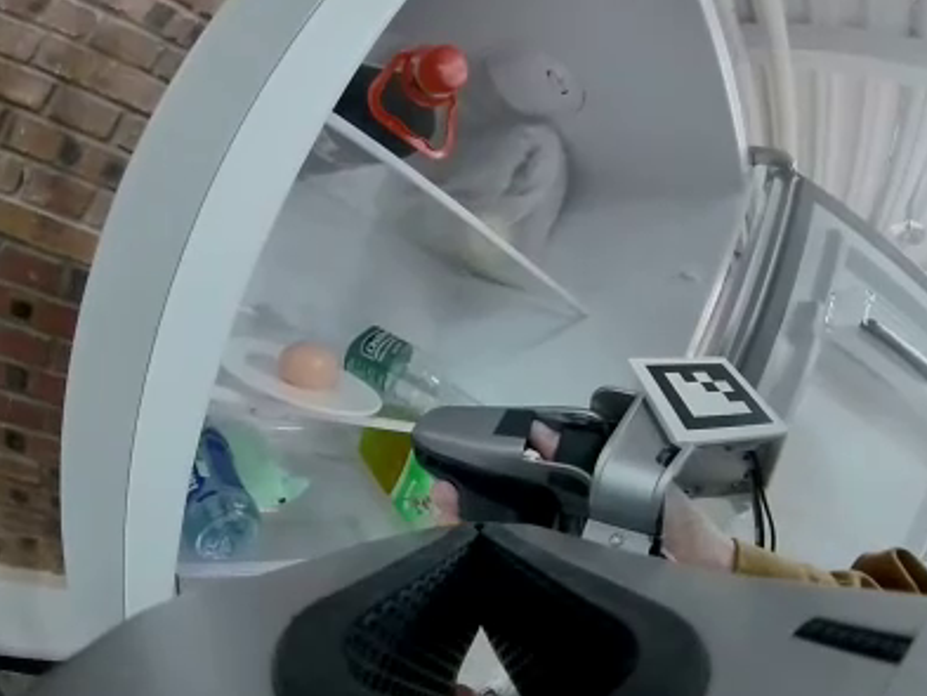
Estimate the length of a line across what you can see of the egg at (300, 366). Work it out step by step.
True size ≈ 5.0 cm
Opposite edges: (279, 366), (338, 366)
Apparent size = 338 - 279 = 59 px
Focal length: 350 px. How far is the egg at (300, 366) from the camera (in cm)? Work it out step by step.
Distance = focal length · true size / apparent size = 350 · 5.0 / 59 = 29.7 cm
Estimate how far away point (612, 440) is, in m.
0.139
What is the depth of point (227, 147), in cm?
6.9
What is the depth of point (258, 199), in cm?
8.1
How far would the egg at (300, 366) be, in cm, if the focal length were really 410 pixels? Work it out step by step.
Distance = focal length · true size / apparent size = 410 · 5.0 / 59 = 34.7 cm
